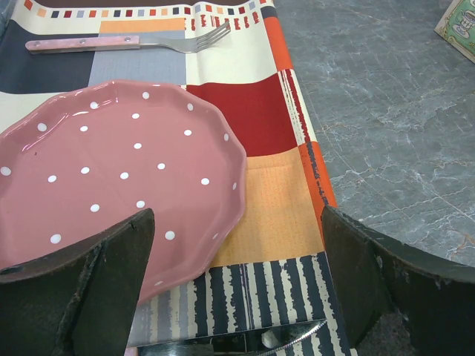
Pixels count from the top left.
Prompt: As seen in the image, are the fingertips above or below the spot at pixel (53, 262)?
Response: above

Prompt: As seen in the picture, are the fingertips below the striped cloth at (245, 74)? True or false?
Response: true

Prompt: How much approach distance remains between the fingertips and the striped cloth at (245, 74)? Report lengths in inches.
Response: 7.8 inches

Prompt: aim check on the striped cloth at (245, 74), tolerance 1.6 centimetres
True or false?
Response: false

